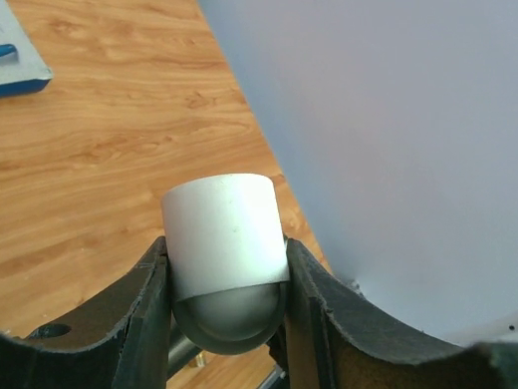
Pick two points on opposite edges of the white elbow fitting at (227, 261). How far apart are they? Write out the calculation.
Actual size: about 5.1 cm
Endpoints: (218, 175), (237, 353)
Size in the image = sqrt((237 - 218)^2 + (353 - 175)^2) = 179 px
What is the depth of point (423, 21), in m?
0.719
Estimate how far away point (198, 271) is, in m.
0.113
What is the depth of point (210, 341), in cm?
12.1
